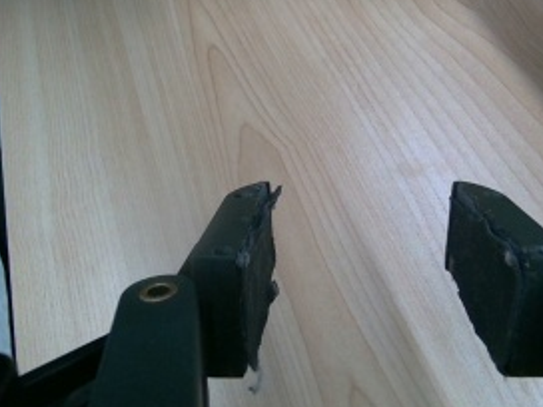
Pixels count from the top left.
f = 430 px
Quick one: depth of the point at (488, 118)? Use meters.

0.181 meters

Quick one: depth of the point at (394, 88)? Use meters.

0.200 meters

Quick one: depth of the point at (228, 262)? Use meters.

0.075 meters

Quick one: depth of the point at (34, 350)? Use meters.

0.200 meters

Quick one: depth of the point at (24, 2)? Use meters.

0.304 meters

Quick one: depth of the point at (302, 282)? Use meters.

0.177 meters

